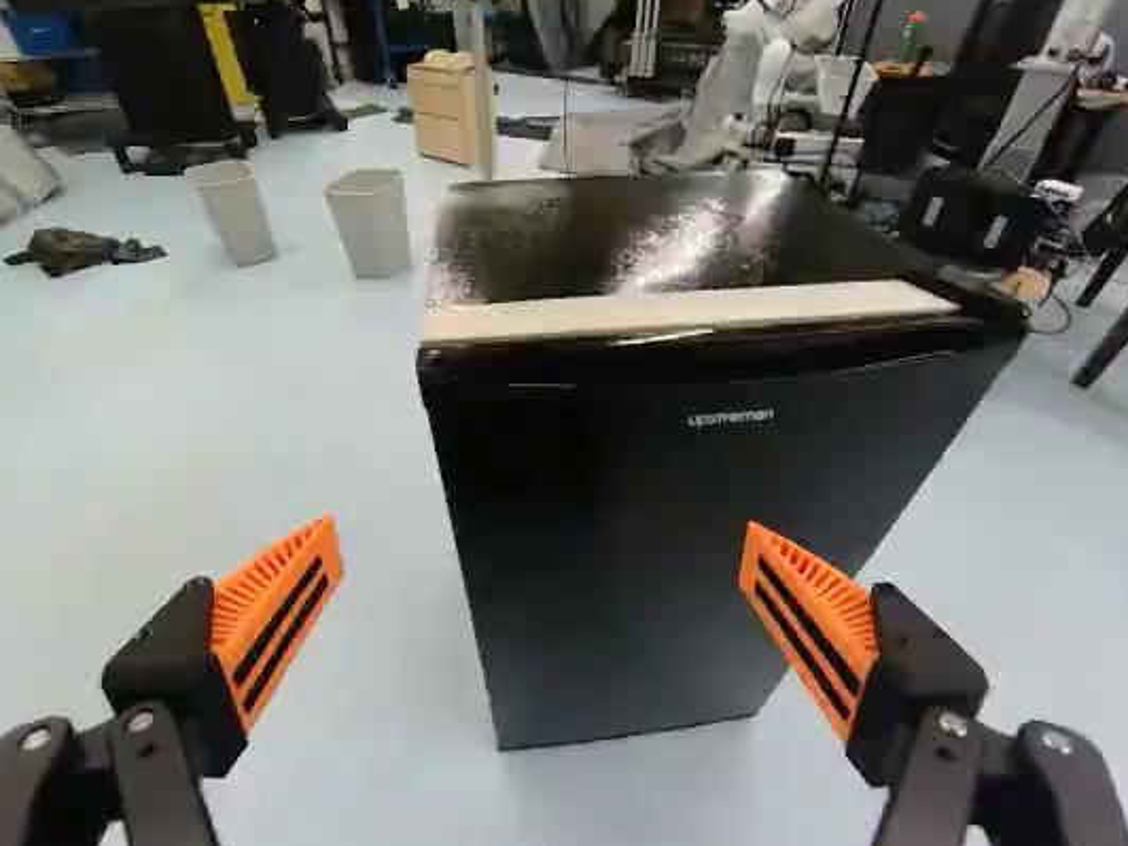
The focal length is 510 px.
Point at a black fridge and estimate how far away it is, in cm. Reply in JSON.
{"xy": [588, 240], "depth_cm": 52.1}
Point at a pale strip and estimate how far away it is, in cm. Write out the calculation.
Location: (696, 312)
Edge pixels: (422, 326), (938, 298)
Size in pixels = √((938 − 422)² + (326 − 298)²) = 517 px
Physical size ≈ 43.1 cm
Depth = focal length × physical size ÷ size in pixels = 510 × 43.1 ÷ 517 = 42.5 cm
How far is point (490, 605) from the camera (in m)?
0.571
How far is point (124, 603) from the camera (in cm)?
110.0
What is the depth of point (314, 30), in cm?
596.3
